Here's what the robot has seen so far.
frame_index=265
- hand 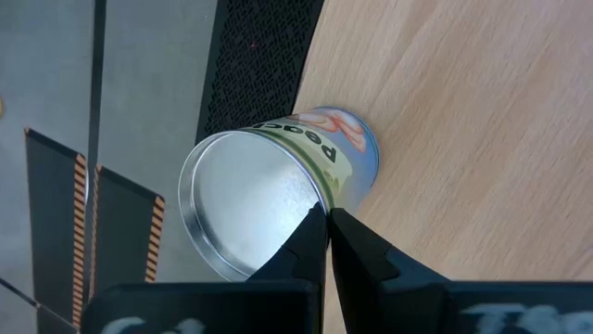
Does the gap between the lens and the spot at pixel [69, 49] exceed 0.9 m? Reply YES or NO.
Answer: YES
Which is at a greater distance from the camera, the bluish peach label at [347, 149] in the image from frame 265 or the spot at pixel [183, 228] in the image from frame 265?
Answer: The spot at pixel [183, 228] in the image from frame 265
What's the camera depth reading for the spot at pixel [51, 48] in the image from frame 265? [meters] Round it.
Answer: ~1.6 m
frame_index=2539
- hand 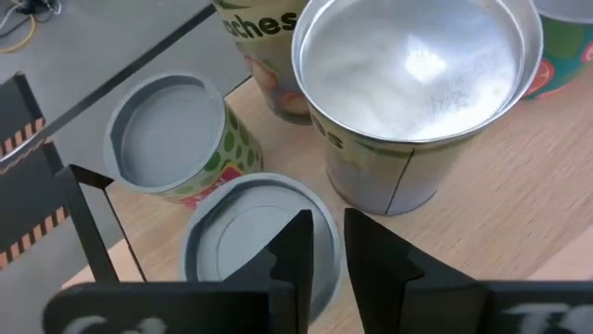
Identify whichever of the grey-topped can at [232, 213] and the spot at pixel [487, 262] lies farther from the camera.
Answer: The spot at pixel [487, 262]
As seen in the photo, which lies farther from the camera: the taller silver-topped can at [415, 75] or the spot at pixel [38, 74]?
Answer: The spot at pixel [38, 74]
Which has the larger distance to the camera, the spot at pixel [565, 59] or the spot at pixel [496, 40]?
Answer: The spot at pixel [565, 59]
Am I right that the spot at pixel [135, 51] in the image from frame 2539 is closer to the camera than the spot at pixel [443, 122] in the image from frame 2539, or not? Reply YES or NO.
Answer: NO
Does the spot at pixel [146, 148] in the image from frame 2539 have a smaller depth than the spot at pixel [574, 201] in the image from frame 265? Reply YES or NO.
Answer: YES
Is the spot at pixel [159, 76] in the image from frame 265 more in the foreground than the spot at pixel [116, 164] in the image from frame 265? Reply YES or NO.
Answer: YES
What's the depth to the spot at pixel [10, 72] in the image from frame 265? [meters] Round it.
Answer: ~1.8 m
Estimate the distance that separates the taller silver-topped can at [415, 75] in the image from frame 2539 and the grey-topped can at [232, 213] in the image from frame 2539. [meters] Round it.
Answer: ~0.1 m
